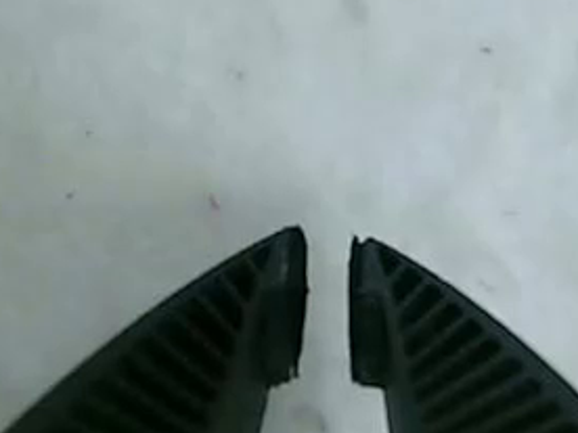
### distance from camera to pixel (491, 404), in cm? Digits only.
10.5

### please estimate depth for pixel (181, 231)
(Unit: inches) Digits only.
6.8

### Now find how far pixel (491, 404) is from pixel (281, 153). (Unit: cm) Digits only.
8.0

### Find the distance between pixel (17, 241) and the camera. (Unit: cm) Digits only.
17.0

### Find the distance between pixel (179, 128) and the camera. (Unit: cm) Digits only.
17.2

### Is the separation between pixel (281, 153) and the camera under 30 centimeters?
yes

